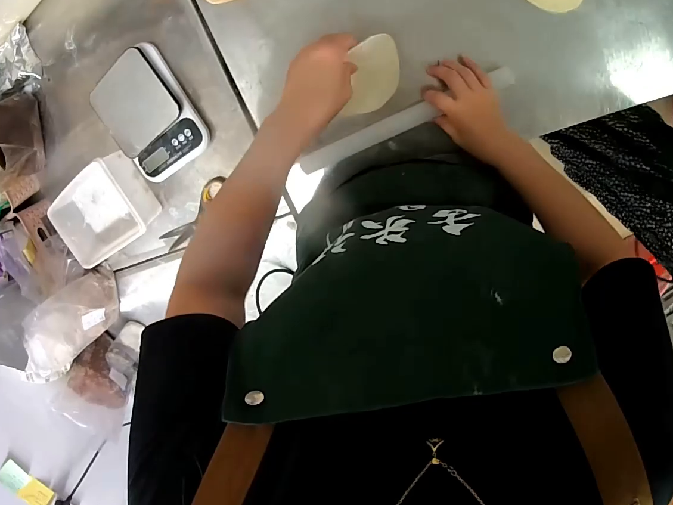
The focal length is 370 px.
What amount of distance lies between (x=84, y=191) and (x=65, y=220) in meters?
0.072

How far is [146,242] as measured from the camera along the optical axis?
2.100ft

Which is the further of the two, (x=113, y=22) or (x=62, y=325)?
(x=62, y=325)

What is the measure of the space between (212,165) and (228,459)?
45.2 centimetres

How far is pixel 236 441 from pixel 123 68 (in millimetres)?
511

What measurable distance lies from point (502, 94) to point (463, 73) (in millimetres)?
63

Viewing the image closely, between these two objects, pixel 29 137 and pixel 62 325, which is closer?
pixel 29 137

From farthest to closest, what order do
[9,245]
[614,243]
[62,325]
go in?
[62,325]
[9,245]
[614,243]

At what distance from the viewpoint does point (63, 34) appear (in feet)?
1.371

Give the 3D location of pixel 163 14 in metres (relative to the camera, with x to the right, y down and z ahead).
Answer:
(-0.248, -0.345, 0.408)

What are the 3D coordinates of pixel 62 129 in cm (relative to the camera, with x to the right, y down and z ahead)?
(-52.7, -22.9, 53.3)

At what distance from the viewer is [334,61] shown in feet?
1.070

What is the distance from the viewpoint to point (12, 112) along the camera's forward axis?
417mm

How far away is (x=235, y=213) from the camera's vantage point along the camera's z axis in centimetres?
35.4

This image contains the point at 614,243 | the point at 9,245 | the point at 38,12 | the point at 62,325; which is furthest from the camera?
the point at 62,325

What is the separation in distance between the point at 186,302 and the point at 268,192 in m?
0.144

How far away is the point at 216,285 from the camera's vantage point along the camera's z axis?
37.3 cm

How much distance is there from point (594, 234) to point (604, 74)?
10.67 inches

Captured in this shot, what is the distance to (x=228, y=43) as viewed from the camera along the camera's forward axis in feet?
1.435

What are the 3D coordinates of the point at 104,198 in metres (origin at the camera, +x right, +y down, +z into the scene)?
(-0.442, -0.096, 0.595)

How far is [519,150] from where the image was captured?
1.259 ft

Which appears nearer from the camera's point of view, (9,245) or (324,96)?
(324,96)

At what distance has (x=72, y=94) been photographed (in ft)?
1.620
